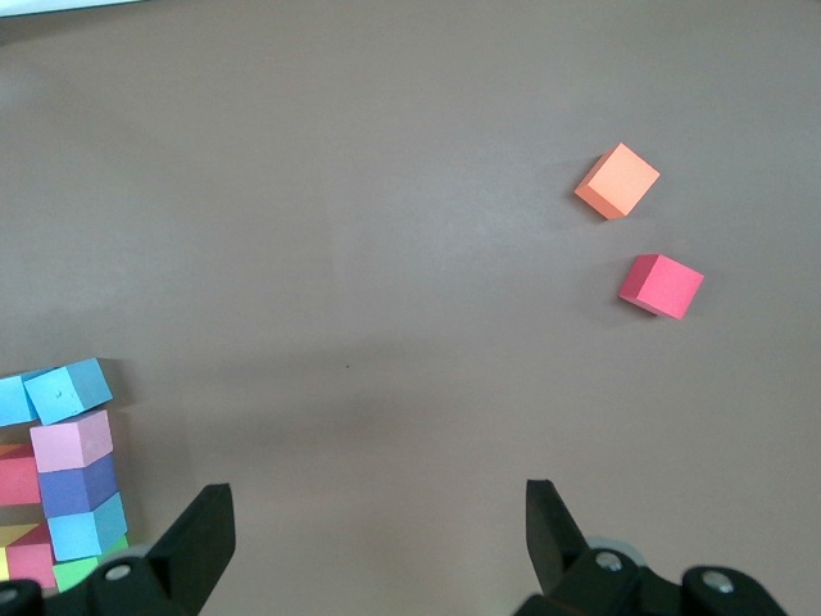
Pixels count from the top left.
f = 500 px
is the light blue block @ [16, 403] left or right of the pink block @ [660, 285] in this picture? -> Left
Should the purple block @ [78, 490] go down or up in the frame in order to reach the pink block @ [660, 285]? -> Up
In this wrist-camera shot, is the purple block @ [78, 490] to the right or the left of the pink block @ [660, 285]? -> Left
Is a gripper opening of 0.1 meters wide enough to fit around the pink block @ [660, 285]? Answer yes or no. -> Yes
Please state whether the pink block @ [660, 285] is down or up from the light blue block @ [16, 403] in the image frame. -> Up
